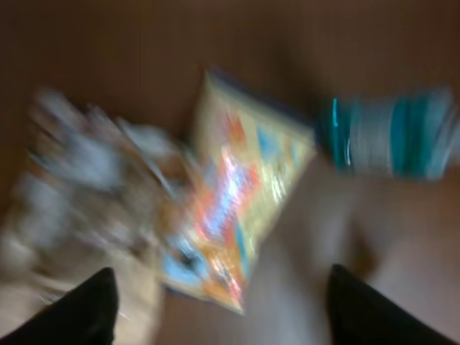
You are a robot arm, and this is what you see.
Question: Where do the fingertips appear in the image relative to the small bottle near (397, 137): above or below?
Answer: Below.

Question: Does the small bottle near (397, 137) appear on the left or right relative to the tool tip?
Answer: Right.

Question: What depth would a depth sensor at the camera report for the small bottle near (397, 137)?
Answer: 12.3 in.

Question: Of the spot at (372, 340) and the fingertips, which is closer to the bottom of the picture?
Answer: The spot at (372, 340).

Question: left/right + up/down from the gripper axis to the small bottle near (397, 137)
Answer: 6.8 in right, then 1.3 in down.

